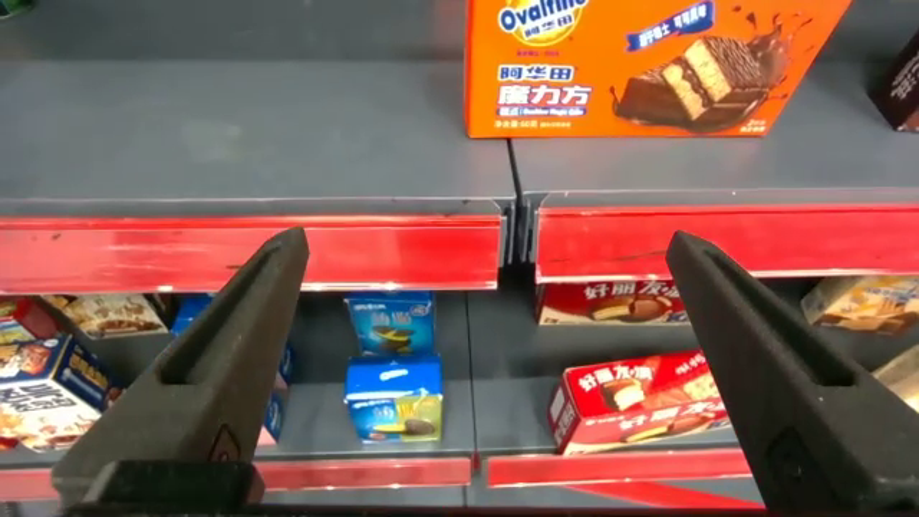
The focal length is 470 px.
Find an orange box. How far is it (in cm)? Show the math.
Position in the image: (654, 65)
Edges: (465, 69), (809, 69)
Apparent size = 809 - 465 = 344 px
Actual size ≈ 17.6 cm
Distance = focal length · actual size / apparent size = 470 · 17.6 / 344 = 24.0 cm
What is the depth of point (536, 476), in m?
0.556
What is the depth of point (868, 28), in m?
0.350
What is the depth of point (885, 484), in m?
0.061
